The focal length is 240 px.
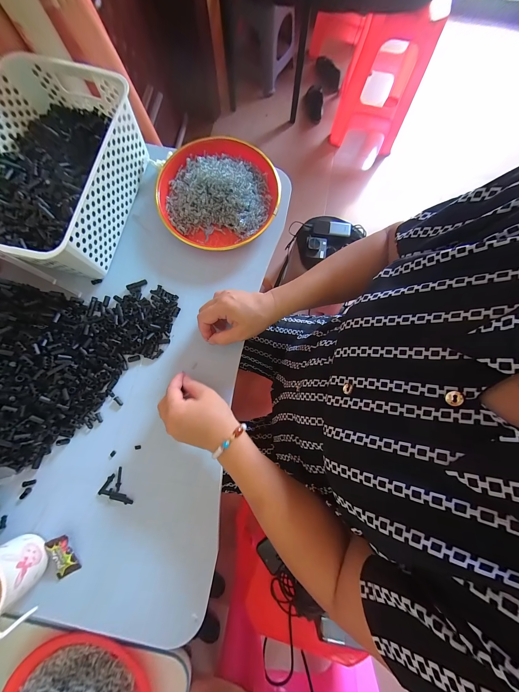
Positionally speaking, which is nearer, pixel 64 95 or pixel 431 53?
pixel 64 95

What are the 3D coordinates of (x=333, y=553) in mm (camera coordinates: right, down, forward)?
(78, 220, 249)

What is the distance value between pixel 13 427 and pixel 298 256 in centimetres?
82.2

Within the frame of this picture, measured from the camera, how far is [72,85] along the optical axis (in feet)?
1.262

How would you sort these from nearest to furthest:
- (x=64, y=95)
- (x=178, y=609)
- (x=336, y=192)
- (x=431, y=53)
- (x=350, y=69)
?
(x=178, y=609), (x=64, y=95), (x=431, y=53), (x=350, y=69), (x=336, y=192)

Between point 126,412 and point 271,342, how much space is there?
1.046 ft

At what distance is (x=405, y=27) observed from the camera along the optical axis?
0.885 m

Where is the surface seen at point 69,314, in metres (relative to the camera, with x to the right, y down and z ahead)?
(-0.314, -0.052, 0.388)

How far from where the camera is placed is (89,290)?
1.387ft

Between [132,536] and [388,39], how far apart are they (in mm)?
1784

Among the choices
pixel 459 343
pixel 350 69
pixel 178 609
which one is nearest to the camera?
pixel 459 343

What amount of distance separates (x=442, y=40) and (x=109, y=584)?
205.8cm

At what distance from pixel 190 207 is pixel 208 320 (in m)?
0.227

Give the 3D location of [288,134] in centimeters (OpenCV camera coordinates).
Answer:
(17.1, -124.0, 137.9)

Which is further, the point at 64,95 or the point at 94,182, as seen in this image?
the point at 64,95

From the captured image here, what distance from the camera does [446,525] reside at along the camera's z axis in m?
0.158

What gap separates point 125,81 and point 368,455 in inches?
23.20

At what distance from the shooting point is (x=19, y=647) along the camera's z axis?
1.392 feet

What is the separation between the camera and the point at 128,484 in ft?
1.197

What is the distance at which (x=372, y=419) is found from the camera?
0.717ft

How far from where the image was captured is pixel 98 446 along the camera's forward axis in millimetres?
374

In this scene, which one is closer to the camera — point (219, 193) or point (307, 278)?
point (307, 278)

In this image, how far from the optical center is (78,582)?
335 mm
